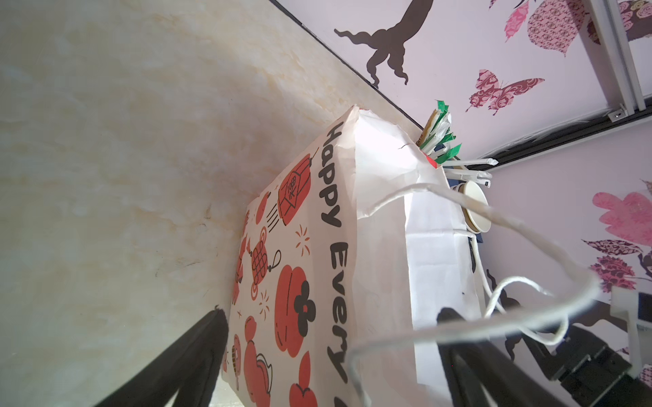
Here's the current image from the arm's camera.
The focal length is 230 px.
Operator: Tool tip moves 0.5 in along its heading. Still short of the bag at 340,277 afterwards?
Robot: Yes.
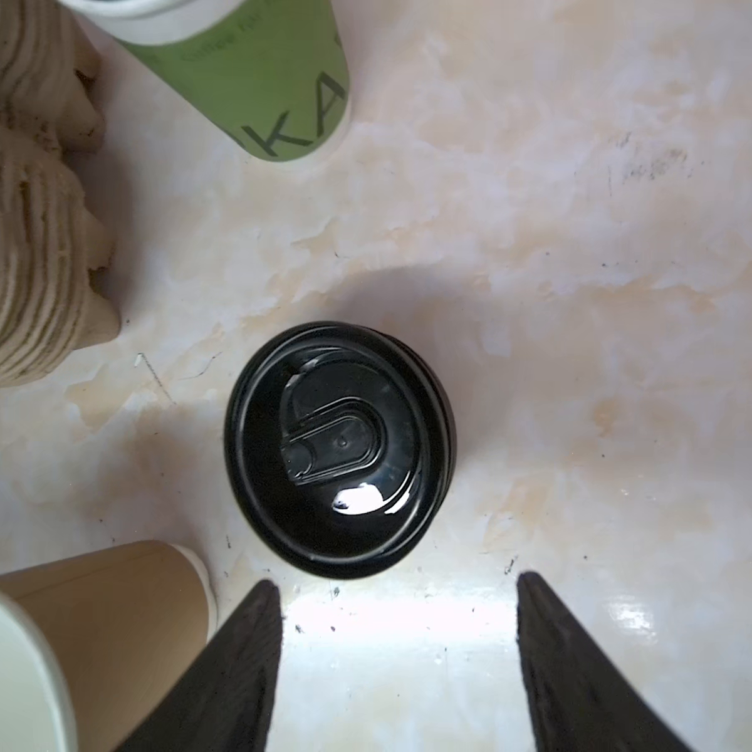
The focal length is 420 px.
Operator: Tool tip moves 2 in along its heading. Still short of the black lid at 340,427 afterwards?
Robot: Yes.
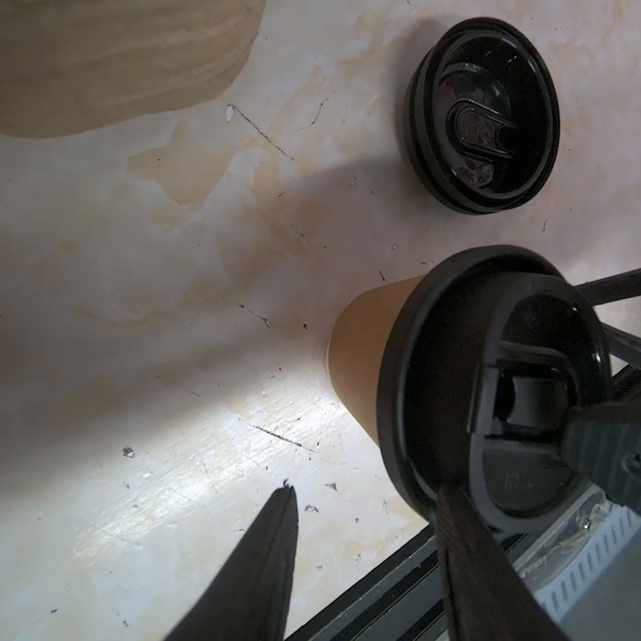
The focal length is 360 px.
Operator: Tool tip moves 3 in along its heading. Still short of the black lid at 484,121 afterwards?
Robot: Yes.
